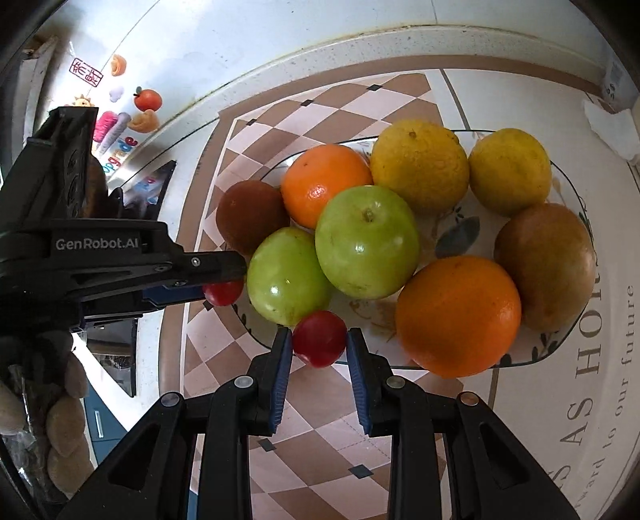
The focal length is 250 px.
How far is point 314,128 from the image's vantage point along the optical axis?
0.749 ft

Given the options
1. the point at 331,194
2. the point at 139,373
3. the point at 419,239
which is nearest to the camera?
the point at 419,239

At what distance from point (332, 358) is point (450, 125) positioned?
0.691 ft

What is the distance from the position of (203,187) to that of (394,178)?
25.7cm

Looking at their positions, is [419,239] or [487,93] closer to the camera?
[419,239]

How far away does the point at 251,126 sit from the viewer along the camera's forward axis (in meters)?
0.277

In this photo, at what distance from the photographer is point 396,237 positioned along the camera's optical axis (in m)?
0.102

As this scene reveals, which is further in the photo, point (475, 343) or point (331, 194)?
point (331, 194)

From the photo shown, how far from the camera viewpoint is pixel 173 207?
1.019 ft

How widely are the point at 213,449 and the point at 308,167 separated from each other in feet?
0.487

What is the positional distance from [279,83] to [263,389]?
0.360m

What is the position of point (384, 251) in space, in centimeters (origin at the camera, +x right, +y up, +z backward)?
(2.8, 0.9, -10.2)

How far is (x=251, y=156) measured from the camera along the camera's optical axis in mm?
257

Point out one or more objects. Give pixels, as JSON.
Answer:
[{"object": "glass plate", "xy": [560, 336]}]

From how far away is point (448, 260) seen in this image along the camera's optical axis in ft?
0.335

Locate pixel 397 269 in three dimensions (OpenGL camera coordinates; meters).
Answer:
(0.034, 0.001, -0.105)

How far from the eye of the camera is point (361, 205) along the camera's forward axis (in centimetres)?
10.6

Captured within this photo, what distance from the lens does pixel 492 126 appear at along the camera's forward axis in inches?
5.92
